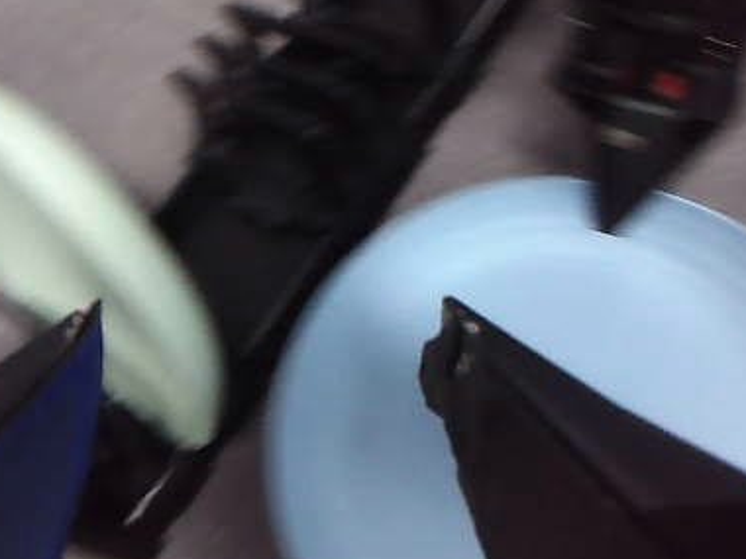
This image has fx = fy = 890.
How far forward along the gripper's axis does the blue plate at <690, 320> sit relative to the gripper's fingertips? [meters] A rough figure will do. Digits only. 0.18
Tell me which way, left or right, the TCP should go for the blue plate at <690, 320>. right
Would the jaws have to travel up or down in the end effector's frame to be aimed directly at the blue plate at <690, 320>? down
